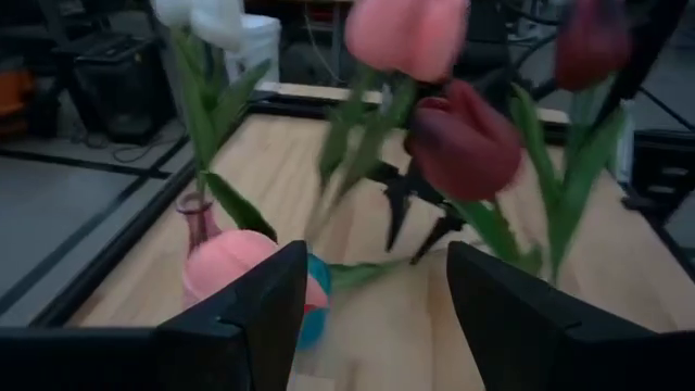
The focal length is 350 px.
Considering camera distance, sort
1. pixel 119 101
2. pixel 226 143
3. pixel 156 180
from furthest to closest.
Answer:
pixel 119 101 > pixel 156 180 > pixel 226 143

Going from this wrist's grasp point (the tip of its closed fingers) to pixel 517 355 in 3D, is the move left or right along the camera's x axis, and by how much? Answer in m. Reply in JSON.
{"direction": "right", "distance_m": 0.024}

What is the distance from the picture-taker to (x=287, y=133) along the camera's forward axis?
0.725 metres

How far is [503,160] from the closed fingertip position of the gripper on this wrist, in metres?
0.059

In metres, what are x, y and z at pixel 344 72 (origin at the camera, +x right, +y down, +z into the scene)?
(-0.047, -1.171, 3.254)

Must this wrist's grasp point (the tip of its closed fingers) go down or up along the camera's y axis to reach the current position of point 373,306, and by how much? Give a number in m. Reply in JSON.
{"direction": "down", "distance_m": 0.107}

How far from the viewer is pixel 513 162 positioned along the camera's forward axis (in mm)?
128

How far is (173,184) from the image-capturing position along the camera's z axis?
55.7 centimetres

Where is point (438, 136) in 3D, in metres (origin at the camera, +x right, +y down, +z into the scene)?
(0.033, -0.023, 0.130)

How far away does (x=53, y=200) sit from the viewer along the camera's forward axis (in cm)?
178.8

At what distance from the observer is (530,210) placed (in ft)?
1.812

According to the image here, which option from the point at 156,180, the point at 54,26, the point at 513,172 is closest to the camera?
the point at 513,172

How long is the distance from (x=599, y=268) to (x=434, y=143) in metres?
0.461

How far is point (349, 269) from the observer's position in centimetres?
44.5

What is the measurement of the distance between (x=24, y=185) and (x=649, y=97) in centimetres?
451.0

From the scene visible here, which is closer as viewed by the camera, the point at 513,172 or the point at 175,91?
the point at 513,172

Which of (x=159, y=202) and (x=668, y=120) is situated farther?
(x=668, y=120)

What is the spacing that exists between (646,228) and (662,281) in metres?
0.109

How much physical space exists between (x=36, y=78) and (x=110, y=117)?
58.4 centimetres

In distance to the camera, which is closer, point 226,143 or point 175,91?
point 226,143

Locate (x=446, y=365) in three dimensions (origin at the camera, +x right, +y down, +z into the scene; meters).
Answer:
(0.099, 0.170, 0.357)

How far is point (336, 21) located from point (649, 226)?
2884 millimetres

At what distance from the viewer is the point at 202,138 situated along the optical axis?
10.31 inches

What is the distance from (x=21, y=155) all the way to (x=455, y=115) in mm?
2847

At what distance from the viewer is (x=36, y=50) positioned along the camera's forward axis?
2.386 metres

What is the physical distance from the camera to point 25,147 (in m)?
2.191

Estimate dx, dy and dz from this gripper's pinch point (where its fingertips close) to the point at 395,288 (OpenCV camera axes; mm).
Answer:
(46, 91, 320)
